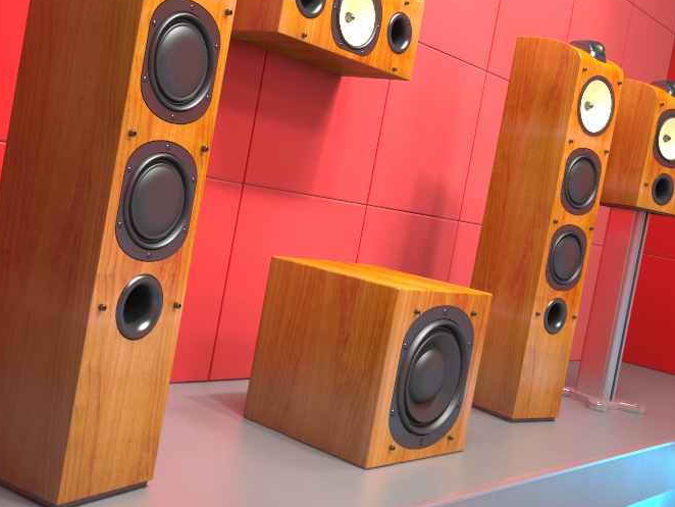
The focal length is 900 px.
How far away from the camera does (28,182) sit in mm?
1338

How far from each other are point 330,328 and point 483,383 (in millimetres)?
807

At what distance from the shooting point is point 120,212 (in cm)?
128

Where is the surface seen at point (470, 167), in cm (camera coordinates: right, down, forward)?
(44, -28, 299)

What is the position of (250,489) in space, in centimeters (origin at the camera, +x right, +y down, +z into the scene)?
(-15, 40, 154)

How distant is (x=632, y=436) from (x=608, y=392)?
37 centimetres

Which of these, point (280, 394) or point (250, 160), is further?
point (250, 160)

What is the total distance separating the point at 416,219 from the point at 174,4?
1.61 metres

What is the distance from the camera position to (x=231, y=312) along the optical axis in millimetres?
2275

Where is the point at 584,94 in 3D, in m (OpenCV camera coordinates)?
(0.66, -0.42, 2.41)

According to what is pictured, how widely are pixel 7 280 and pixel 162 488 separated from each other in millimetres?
415

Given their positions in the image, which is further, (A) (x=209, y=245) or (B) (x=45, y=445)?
(A) (x=209, y=245)

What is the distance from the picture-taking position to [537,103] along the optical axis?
96.6 inches

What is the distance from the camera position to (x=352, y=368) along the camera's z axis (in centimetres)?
180

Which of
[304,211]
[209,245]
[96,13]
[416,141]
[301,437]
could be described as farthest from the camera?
[416,141]

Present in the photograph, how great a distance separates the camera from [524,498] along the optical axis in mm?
1912

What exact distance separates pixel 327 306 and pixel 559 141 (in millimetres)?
905

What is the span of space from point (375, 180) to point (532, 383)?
718 mm

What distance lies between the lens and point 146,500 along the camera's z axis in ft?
4.59

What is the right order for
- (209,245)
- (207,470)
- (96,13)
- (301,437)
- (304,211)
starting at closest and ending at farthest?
(96,13), (207,470), (301,437), (209,245), (304,211)

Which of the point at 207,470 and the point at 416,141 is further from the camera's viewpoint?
the point at 416,141

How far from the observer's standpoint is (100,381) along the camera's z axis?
1311 millimetres

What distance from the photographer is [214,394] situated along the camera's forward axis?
2143mm
